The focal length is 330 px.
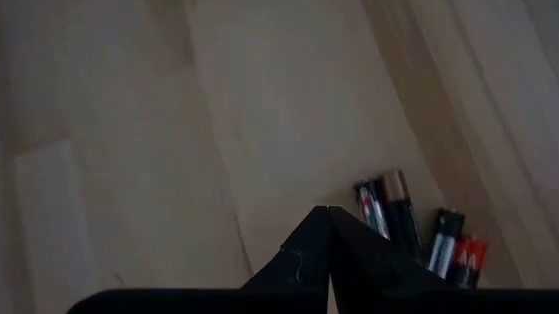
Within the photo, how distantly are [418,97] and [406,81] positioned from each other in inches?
0.46

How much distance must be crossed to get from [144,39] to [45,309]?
0.578ft

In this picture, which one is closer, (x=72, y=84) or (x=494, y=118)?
(x=494, y=118)

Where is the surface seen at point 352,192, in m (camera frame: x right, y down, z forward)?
(0.041, 0.020, 0.179)

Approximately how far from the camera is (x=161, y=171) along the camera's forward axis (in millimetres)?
199

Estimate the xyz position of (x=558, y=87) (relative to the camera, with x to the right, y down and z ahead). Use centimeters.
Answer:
(15.5, -3.9, 17.0)

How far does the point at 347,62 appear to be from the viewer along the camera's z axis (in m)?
0.191

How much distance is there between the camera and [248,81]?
0.199 metres

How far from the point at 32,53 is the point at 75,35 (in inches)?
1.27

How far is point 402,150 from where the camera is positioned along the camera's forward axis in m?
0.178

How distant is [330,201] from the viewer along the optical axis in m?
0.180

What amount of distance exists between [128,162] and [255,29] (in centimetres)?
11.4

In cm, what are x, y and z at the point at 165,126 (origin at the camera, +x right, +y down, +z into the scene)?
(-7.0, -1.9, 20.3)

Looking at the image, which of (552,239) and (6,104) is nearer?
(552,239)

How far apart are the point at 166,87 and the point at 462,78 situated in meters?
0.178

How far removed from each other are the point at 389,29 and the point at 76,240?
22.8 cm

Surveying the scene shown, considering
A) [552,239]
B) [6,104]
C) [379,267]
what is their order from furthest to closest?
1. [6,104]
2. [552,239]
3. [379,267]

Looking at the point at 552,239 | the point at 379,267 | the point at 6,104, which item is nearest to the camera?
the point at 379,267

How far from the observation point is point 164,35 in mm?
213

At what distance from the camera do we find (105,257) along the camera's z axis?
196 mm

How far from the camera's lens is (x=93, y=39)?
0.220 metres

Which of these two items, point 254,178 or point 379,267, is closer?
point 379,267

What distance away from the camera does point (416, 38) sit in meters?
0.187
